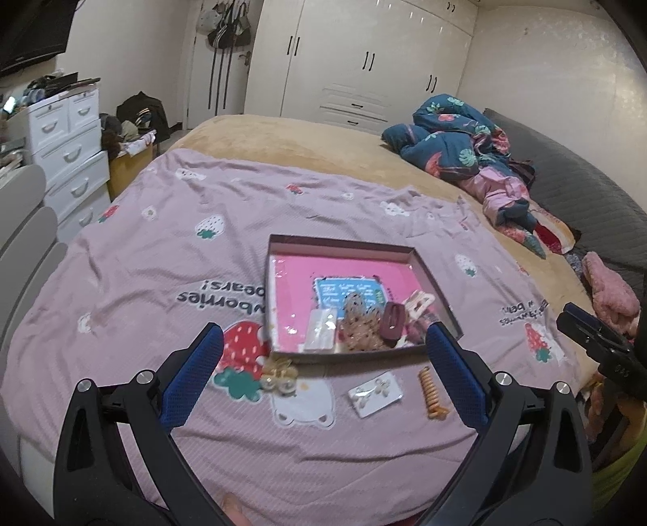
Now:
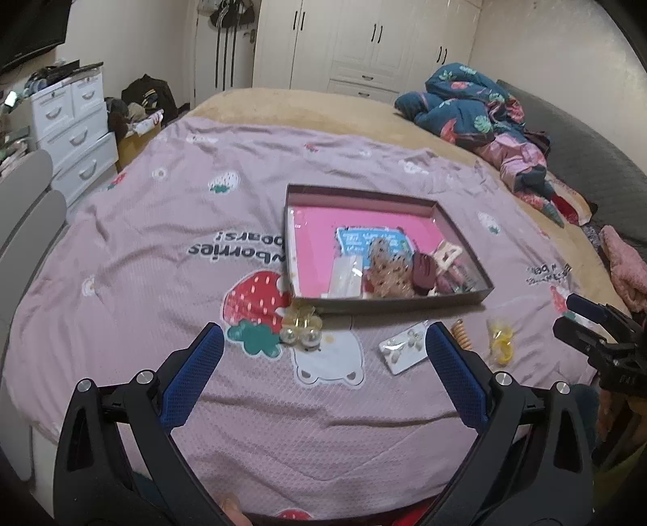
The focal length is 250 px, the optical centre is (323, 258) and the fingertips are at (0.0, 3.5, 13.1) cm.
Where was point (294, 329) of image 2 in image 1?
[272, 378]
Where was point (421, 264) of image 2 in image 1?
[392, 316]
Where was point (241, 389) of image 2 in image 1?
[227, 428]
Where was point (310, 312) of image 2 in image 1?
[287, 364]
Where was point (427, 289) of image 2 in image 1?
[395, 340]
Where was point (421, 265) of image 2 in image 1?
[391, 317]
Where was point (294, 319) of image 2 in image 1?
[273, 370]
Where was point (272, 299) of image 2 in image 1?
[253, 348]
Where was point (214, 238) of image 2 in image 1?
[200, 287]
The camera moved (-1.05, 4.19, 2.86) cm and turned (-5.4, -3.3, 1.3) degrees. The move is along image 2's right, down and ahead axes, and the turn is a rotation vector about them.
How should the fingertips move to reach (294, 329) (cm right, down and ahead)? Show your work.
Same point in image 1: (272, 378)
Lens distortion: too large to triangulate
Depth by eye ≈ 24.5 cm
Right of the camera ≈ -2.9 cm
Down from the camera ≈ 7.3 cm
Offset = (right, down, depth) - fingertips = (-2.9, 7.3, 24.5) - (0.0, 3.5, 13.1) = (-2.9, 3.8, 11.4) cm
Between the fingers? no
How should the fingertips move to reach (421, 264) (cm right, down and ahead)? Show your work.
Same point in image 1: (392, 316)
Lens distortion: too large to triangulate
Depth by eye ≈ 33.6 cm
Right of the camera ≈ 14.1 cm
Down from the camera ≈ 0.9 cm
Offset = (right, down, depth) - fingertips = (14.1, 0.9, 33.6) - (0.0, 3.5, 13.1) = (14.1, -2.6, 20.5) cm
Between the fingers? no
